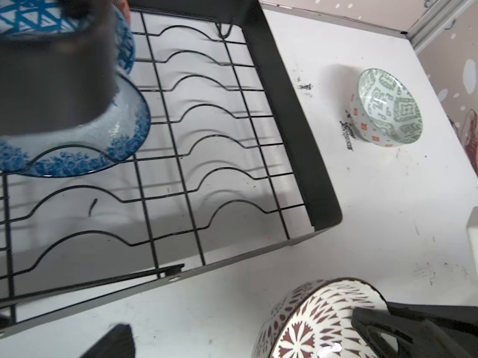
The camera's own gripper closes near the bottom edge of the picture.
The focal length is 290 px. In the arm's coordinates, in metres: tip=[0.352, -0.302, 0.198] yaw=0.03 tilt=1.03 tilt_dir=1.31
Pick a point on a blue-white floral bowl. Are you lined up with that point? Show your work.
Blue-white floral bowl: pixel (110, 142)
Where the gripper would land if lowered straight down: (173, 341)
Offset right in the image: about -0.079 m
Offset up in the image: about 0.143 m
Image right, in the arm's axes = (cos(yaw), sin(yaw)) = (cos(0.03), sin(0.03)) = (1.000, 0.030)
Image up, in the arm's axes = (-sin(yaw), cos(yaw)) = (-0.030, 1.000)
Move = offset right * image right + offset up * image up = -0.079 * (1.000, 0.030) + 0.143 * (-0.030, 1.000) = (-0.083, 0.141) m
Goal = tip + move = (0.352, -0.302) + (-0.083, 0.141) = (0.269, -0.161) m
Distance to move = sqrt((-0.083)^2 + 0.141^2) = 0.164 m
Lined up (within 0.02 m)? 0.164 >= 0.02, so no
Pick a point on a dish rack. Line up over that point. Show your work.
Dish rack: pixel (290, 105)
Where the gripper would land if lowered straight down: (173, 341)
Offset right in the image: about 0.082 m
Offset up in the image: about 0.212 m
Image right, in the arm's axes = (cos(yaw), sin(yaw)) = (cos(0.03), sin(0.03)) = (1.000, 0.030)
Image up, in the arm's axes = (-sin(yaw), cos(yaw)) = (-0.030, 1.000)
Move = offset right * image right + offset up * image up = 0.082 * (1.000, 0.030) + 0.212 * (-0.030, 1.000) = (0.076, 0.214) m
Goal = tip + move = (0.352, -0.302) + (0.076, 0.214) = (0.428, -0.088) m
Distance to move = sqrt(0.076^2 + 0.214^2) = 0.227 m
Already lined up (within 0.02 m)? 0.227 >= 0.02, so no
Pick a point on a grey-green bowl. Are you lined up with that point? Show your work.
Grey-green bowl: pixel (388, 107)
Where the gripper would land if lowered straight down: (173, 341)
Offset right in the image: about 0.283 m
Offset up in the image: about 0.304 m
Image right, in the arm's axes = (cos(yaw), sin(yaw)) = (cos(0.03), sin(0.03)) = (1.000, 0.030)
Image up, in the arm's axes = (-sin(yaw), cos(yaw)) = (-0.030, 1.000)
Move = offset right * image right + offset up * image up = 0.283 * (1.000, 0.030) + 0.304 * (-0.030, 1.000) = (0.274, 0.312) m
Goal = tip + move = (0.352, -0.302) + (0.274, 0.312) = (0.626, 0.010) m
Distance to move = sqrt(0.274^2 + 0.312^2) = 0.415 m
Lined up (within 0.02 m)? 0.415 >= 0.02, so no
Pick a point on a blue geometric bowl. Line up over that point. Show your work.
Blue geometric bowl: pixel (3, 3)
Where the gripper would land if lowered straight down: (173, 341)
Offset right in the image: about -0.154 m
Offset up in the image: about 0.188 m
Image right, in the arm's axes = (cos(yaw), sin(yaw)) = (cos(0.03), sin(0.03)) = (1.000, 0.030)
Image up, in the arm's axes = (-sin(yaw), cos(yaw)) = (-0.030, 1.000)
Move = offset right * image right + offset up * image up = -0.154 * (1.000, 0.030) + 0.188 * (-0.030, 1.000) = (-0.160, 0.183) m
Goal = tip + move = (0.352, -0.302) + (-0.160, 0.183) = (0.192, -0.119) m
Distance to move = sqrt((-0.160)^2 + 0.183^2) = 0.243 m
Already lined up (within 0.02 m)? 0.243 >= 0.02, so no
